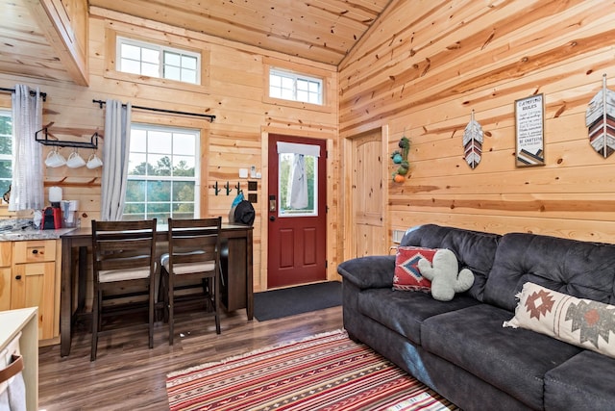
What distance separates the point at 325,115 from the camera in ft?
14.8

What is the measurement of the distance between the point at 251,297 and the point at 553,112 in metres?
2.96

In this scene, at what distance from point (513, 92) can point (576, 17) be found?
0.55 metres

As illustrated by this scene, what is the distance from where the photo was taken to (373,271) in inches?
97.0

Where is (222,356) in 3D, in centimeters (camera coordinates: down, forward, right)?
(114, 235, -64)

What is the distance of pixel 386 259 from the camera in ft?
8.59

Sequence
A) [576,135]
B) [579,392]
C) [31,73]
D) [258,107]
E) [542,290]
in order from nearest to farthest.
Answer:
[579,392], [542,290], [576,135], [31,73], [258,107]

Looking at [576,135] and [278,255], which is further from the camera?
[278,255]

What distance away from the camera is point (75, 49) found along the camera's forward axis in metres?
2.62

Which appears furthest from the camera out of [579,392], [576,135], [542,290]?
[576,135]

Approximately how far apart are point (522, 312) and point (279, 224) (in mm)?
2954

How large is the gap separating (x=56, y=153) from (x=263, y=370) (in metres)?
2.81

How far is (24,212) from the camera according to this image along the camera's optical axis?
292 centimetres

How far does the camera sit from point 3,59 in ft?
8.57

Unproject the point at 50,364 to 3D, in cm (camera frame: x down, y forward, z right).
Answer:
(115, 225, -186)

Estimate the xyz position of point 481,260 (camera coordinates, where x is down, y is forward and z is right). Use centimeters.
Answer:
(40, 228, 128)

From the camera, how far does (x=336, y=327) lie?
2867mm

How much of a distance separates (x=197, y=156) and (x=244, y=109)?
85cm

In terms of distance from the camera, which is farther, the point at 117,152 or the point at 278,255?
the point at 278,255

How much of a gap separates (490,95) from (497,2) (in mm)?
755

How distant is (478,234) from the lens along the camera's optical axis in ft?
8.00

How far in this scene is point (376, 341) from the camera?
2250 mm

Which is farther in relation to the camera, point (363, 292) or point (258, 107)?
point (258, 107)
